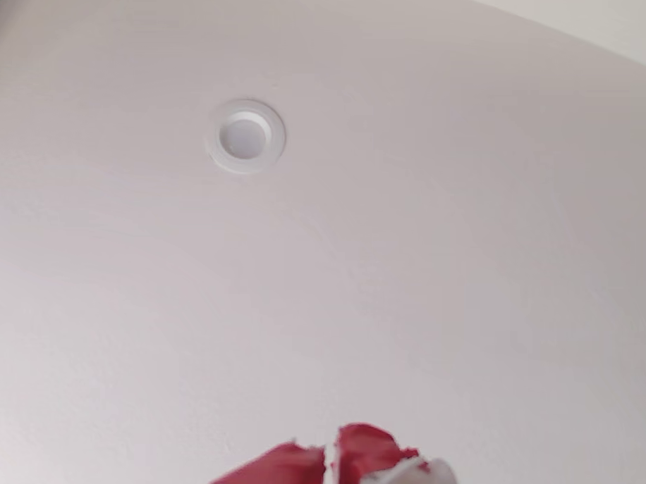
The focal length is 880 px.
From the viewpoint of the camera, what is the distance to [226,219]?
551mm

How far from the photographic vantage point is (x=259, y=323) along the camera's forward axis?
0.537m

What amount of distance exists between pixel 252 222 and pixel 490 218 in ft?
0.517

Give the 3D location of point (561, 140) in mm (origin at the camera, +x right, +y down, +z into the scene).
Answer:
(171, -73, 594)

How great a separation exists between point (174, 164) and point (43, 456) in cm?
20.5

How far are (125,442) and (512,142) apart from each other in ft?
1.068

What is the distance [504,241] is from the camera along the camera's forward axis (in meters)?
0.568

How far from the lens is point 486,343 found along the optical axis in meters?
0.549

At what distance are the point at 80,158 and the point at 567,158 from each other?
33.3 cm

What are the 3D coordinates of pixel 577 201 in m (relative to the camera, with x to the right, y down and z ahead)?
(0.178, -0.030, 0.583)

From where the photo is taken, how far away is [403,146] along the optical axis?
577 millimetres

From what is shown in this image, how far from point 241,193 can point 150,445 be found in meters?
0.170

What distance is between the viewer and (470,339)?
548mm

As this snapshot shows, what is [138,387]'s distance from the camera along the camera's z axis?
520 mm

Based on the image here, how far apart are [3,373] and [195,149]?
0.191 meters

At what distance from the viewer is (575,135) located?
0.597 metres

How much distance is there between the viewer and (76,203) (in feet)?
1.782

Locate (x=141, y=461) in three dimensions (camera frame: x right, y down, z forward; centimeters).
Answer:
(-10.9, 13.4, 50.9)
